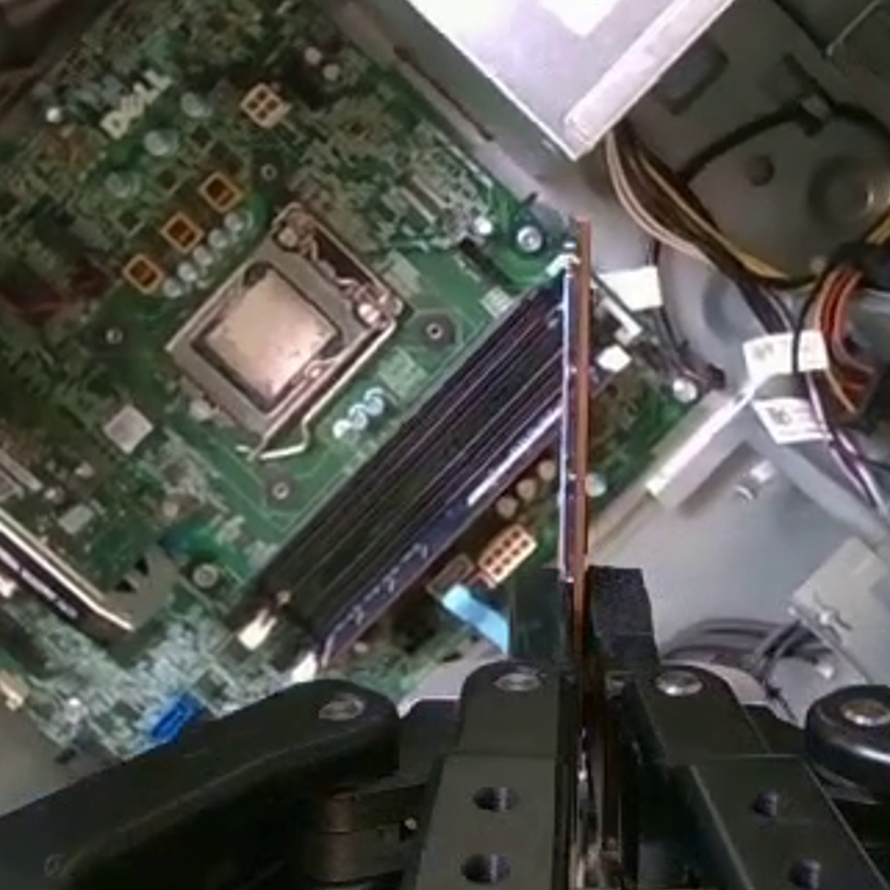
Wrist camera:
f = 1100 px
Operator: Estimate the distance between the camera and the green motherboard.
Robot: approximately 36.1 centimeters
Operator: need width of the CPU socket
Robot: approximately 6.8 centimeters
